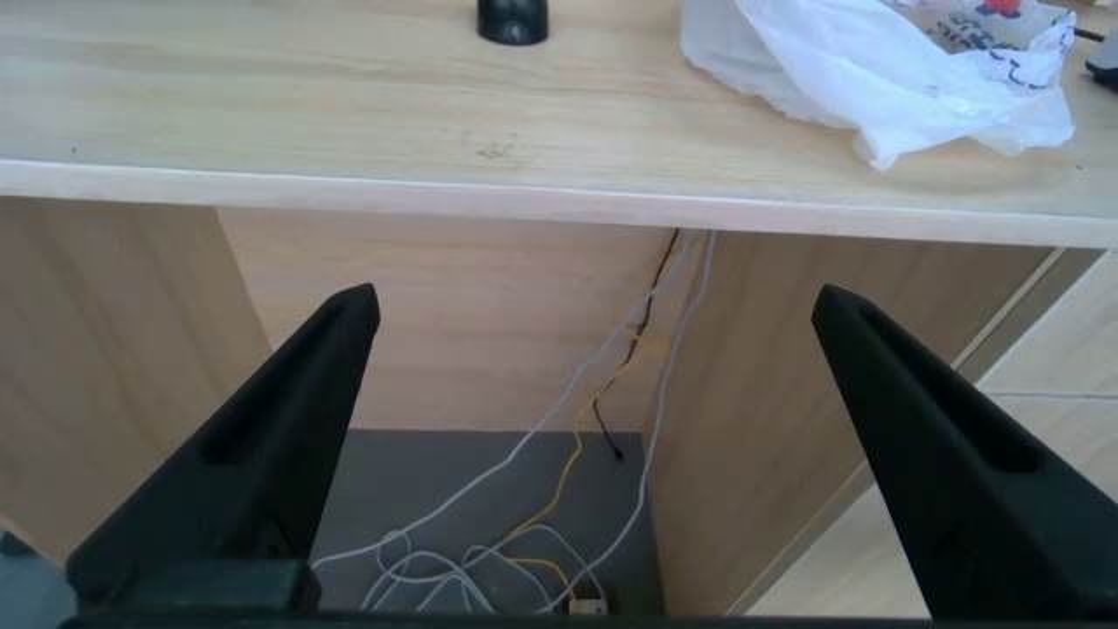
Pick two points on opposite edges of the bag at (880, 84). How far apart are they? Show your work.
Real size ~ 20.9 cm
Opposite edges: (727, 84), (1059, 84)
Apparent size = 1059 - 727 = 332 px
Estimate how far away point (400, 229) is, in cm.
86.3
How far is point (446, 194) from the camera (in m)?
0.275
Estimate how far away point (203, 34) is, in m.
0.345
